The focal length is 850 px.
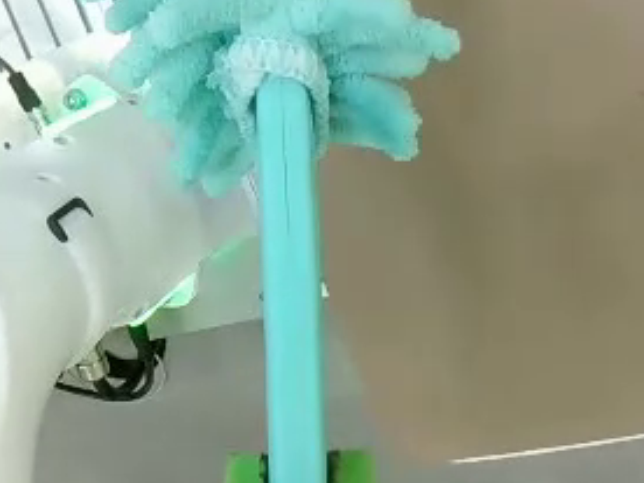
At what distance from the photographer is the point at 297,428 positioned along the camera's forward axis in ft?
0.431

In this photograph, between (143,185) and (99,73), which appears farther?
(99,73)

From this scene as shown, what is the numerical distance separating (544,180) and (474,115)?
4.6 centimetres

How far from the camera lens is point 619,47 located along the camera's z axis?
36.0 centimetres

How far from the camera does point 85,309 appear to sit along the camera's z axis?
447mm

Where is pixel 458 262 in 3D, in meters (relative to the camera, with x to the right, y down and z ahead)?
(0.069, 0.010, 0.423)

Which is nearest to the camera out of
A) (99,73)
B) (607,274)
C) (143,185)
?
(607,274)

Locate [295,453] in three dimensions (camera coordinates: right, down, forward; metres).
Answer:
(-0.004, 0.034, 0.130)

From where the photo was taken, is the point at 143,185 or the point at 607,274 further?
the point at 143,185

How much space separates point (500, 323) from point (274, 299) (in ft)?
1.026

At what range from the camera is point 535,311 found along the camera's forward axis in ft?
1.389

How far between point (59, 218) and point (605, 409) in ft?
1.039

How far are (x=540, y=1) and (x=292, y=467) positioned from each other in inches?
11.45

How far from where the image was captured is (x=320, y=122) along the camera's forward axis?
148mm

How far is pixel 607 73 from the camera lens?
14.38 inches

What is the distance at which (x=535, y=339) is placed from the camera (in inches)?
16.89

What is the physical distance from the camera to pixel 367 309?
447mm

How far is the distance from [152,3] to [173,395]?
1.442m

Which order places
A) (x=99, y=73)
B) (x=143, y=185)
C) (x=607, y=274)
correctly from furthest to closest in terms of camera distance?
(x=99, y=73) > (x=143, y=185) > (x=607, y=274)

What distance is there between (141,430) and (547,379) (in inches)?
50.55

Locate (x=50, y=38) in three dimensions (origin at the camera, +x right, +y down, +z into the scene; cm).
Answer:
(-19.8, -15.0, 58.5)

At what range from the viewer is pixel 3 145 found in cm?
58.6
